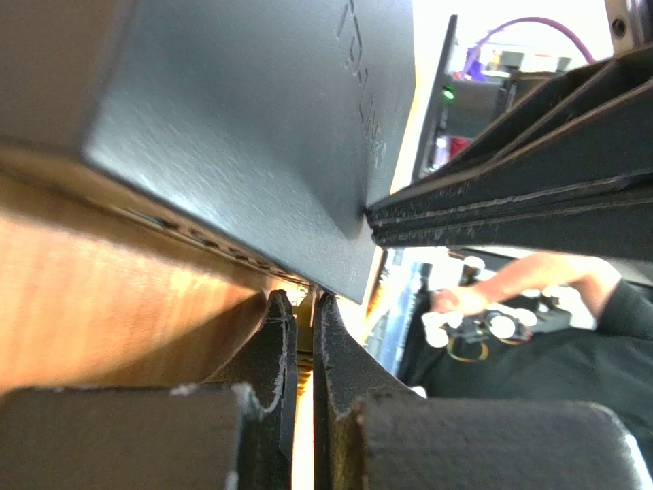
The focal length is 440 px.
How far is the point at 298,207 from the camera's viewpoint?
0.292 ft

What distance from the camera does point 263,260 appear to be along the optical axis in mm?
86

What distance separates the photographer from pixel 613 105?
0.310 feet

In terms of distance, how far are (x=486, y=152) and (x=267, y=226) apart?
96mm

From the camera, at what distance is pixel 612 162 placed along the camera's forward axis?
0.098 meters

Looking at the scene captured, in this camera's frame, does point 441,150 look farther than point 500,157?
Yes

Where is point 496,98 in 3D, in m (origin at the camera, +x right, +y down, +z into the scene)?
(0.178, -0.154, 0.471)

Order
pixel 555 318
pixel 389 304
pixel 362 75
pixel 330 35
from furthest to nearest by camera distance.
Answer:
pixel 555 318 → pixel 389 304 → pixel 362 75 → pixel 330 35

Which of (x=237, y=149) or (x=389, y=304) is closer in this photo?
(x=237, y=149)

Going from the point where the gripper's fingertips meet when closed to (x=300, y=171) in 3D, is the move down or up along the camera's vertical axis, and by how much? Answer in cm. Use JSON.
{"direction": "up", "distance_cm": 3.5}

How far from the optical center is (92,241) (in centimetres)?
6.9

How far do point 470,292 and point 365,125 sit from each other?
965 mm

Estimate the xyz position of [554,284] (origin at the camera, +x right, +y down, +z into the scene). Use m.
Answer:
(0.506, 0.089, 0.999)

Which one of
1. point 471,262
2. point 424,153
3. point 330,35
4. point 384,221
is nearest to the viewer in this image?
point 330,35

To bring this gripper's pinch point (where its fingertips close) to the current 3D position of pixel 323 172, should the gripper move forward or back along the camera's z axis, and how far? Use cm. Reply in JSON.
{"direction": "back", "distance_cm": 4.9}

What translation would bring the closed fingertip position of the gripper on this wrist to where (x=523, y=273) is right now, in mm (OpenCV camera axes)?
(447, 45, 856)

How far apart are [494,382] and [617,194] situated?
0.953 metres

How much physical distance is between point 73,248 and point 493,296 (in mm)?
1044

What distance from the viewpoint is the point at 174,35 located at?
0.148 ft

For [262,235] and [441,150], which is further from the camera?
[441,150]

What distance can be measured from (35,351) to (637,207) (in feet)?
0.392

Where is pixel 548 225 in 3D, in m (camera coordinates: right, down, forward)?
(0.055, -0.005, 0.112)

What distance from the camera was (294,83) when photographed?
0.250 ft

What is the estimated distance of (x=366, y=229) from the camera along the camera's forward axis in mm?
160

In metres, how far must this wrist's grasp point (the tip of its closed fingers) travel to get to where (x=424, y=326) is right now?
0.899

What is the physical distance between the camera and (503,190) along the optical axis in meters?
0.115

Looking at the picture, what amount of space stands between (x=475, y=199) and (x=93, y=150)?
0.102 m
